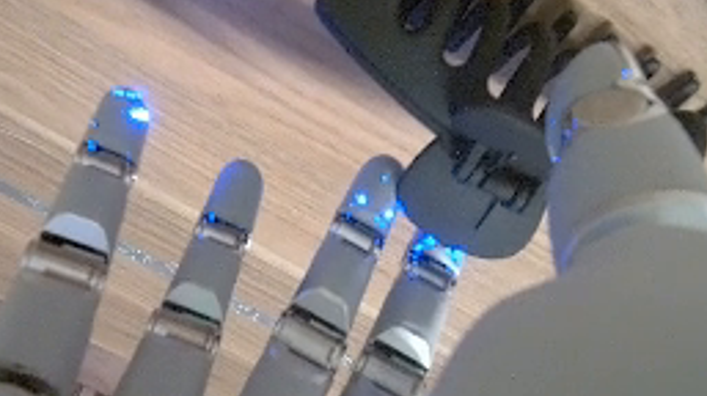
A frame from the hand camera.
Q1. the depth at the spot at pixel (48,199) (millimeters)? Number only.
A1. 334

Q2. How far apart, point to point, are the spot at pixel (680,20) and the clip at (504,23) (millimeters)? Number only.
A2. 42

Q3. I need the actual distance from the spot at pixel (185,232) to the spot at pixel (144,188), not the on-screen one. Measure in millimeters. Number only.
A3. 35

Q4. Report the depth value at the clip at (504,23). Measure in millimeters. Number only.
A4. 156

